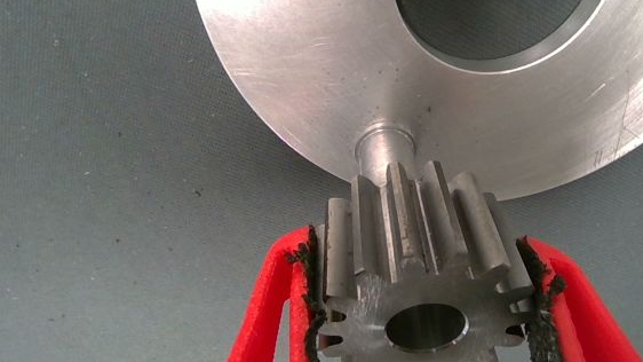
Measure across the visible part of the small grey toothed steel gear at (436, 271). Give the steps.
True span ≈ 3.6 cm
Opposite edges: (321, 274), (525, 270)
Span in the image = √((525 − 321)² + (274 − 270)²) = 204 px
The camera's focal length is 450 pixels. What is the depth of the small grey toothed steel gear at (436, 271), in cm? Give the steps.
Distance = focal length × true span ÷ span in the image = 450 × 3.6 ÷ 204 = 7.9 cm
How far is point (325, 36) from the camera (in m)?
0.100
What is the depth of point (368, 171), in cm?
10.7
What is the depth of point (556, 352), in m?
0.072
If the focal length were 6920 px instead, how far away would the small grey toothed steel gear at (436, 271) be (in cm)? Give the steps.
Distance = focal length × true span ÷ span in the image = 6920 × 3.6 ÷ 204 = 122.1 cm
